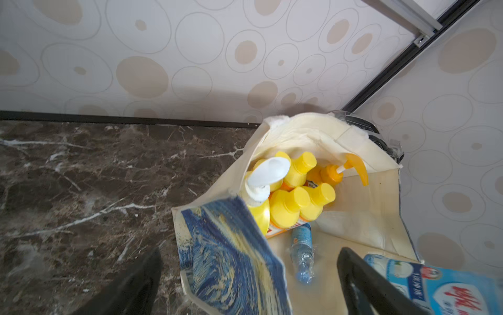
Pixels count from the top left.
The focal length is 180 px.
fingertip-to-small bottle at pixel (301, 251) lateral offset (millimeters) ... right 113
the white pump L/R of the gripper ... right
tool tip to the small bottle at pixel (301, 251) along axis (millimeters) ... 193
